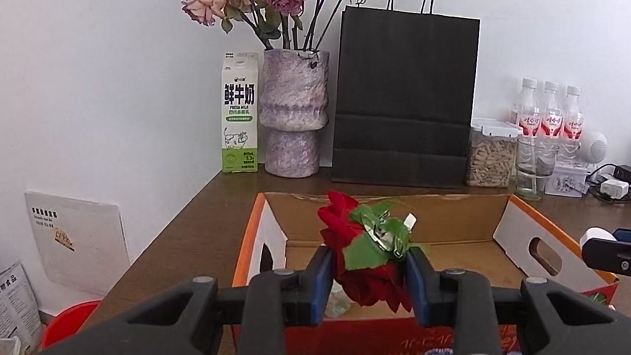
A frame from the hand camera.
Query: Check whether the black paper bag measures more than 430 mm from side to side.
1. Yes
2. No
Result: 2.
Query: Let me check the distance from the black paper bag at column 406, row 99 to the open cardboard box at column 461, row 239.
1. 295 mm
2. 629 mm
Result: 1.
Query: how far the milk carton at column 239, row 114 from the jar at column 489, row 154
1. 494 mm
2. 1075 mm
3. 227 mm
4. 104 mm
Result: 1.
